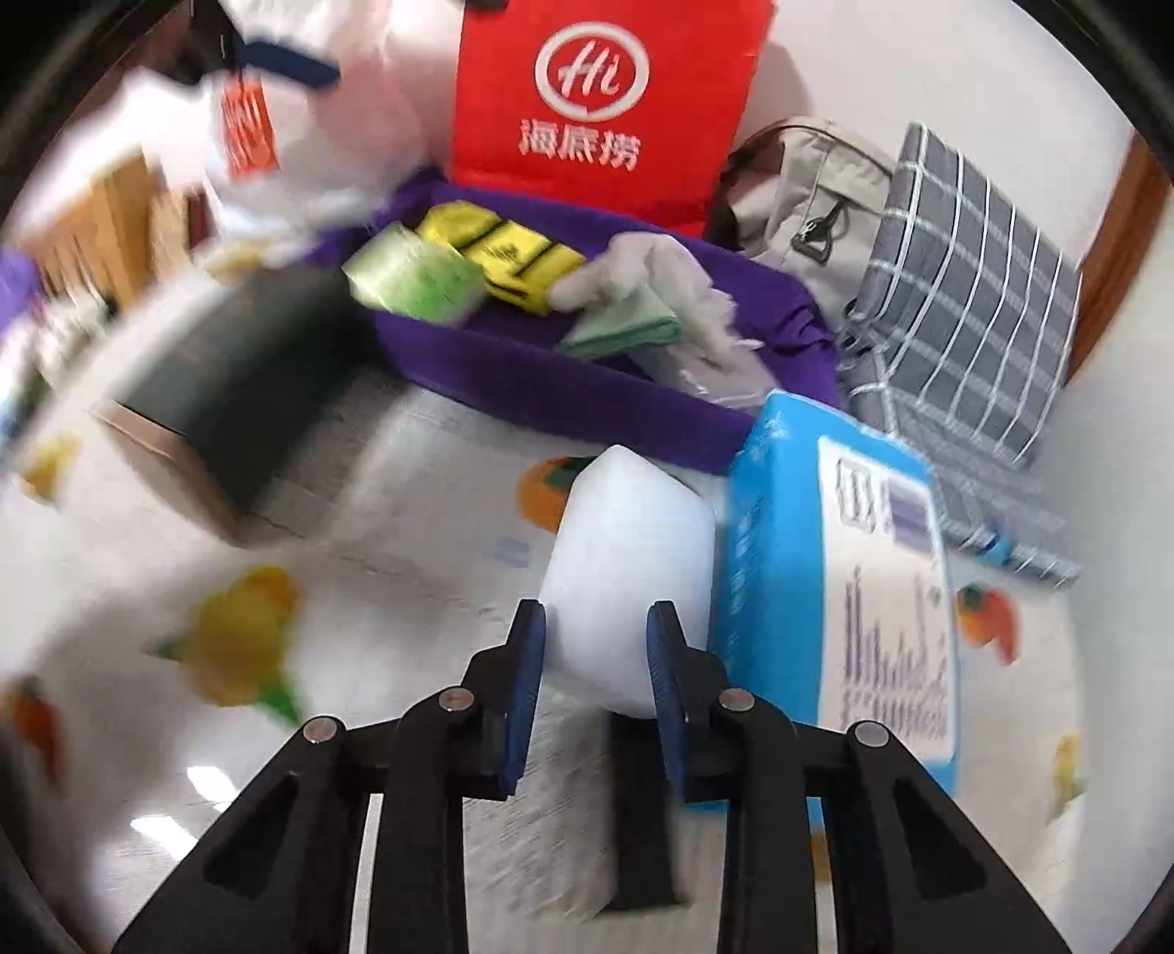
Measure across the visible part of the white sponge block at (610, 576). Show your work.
Actual size ≈ 5.5 cm
Opposite edges: (550, 558), (710, 607)
Size in the image = sqrt((710 - 550)^2 + (607 - 558)^2) = 167 px
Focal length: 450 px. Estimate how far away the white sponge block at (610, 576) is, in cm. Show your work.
Depth = focal length * actual size / size in the image = 450 * 5.5 / 167 = 14.8 cm
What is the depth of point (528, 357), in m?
0.187
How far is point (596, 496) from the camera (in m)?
0.152
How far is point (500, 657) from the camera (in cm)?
9.2
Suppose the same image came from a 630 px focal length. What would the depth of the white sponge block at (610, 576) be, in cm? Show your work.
Depth = focal length * actual size / size in the image = 630 * 5.5 / 167 = 20.7 cm
